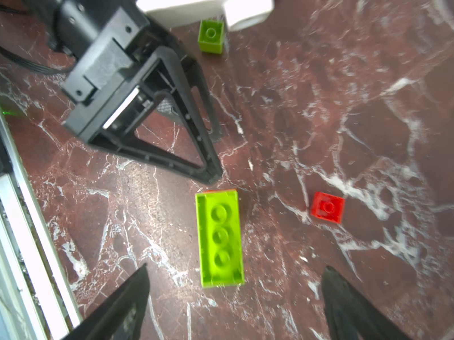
The lateral move that lines the hand up with the red block seen at [328, 204] is 12.3 cm right.
From the fingertips, the distance to the green lego brick seen at [217, 204] comes to 5.8 cm.
The picture puts the red block seen at [328, 204] at a depth of 25.4 cm.
